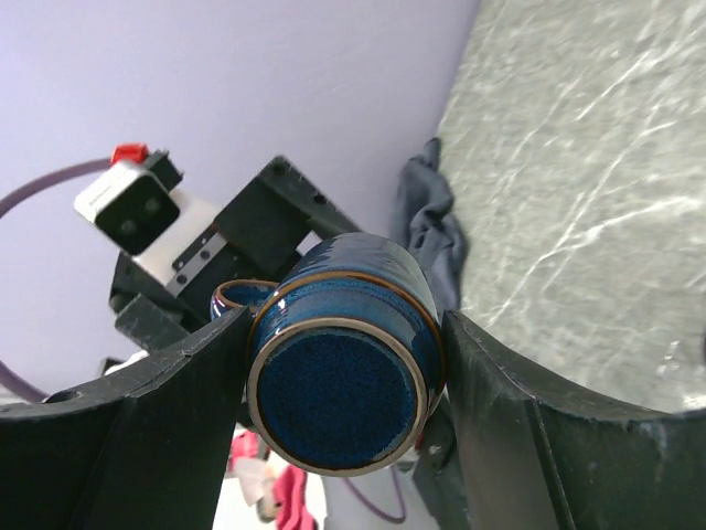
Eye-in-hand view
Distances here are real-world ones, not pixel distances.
What is the distance between point column 352, row 117 and point column 261, row 158, measured point to point? Approx. 6.7 inches
please estimate depth for point column 287, row 248 Approx. 10.5 inches
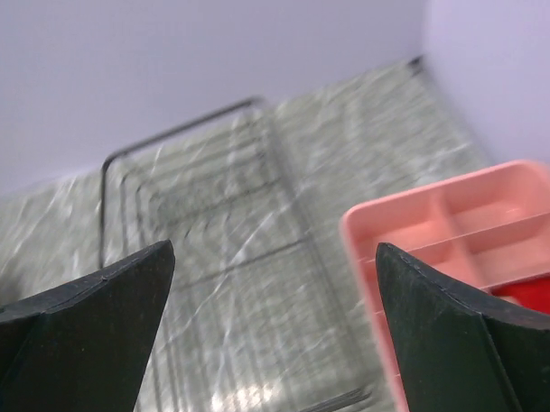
What is the distance between point column 13, row 272 and point column 228, row 215, measured point to point? Approx. 15.0 inches
please estimate depth for point column 13, row 272 Approx. 23.7 inches
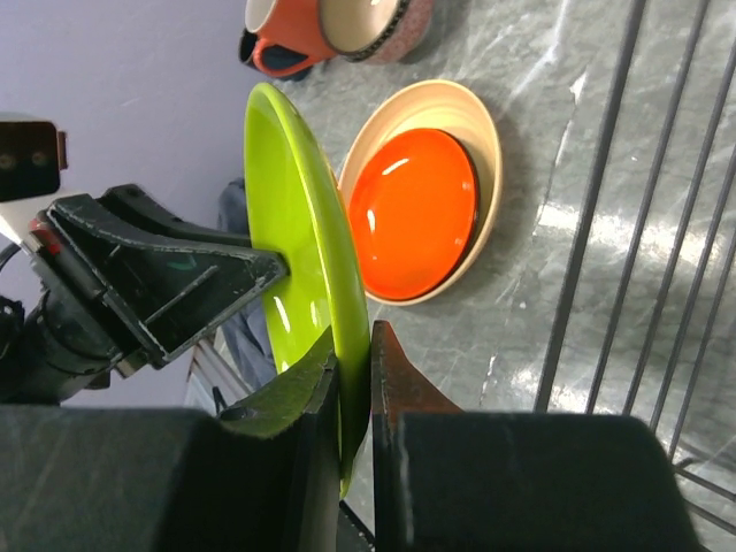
What is the distance between point column 94, row 167 and point column 626, row 353, measured point to point? Approx. 26.6 inches
please estimate depth for point column 679, row 106 Approx. 10.6 inches
